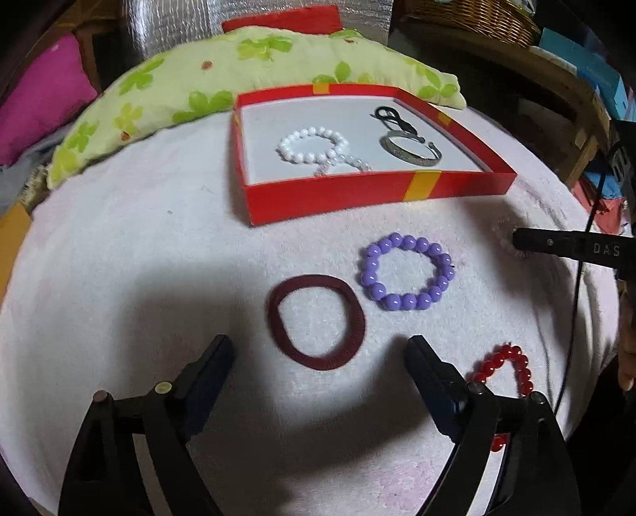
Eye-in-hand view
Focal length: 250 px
I need the actual distance from the spot at pixel [330, 370] to the spot at pixel [488, 369], not the on-screen one. Answer in centimetres. Just the number. 8.9
Could you estimate how far the spot at pixel [191, 128] is from the camera, in centimetres? Just the number. 27.4
Is the spot at pixel [488, 369] less than 5 centimetres from the camera? Reply YES or NO. NO
In this picture, how far from the camera is the spot at pixel [179, 361], in centimetres? Just the number. 10.8
Depth of the spot at pixel [514, 341] from the viewer, in centimetres? Just the number. 11.4
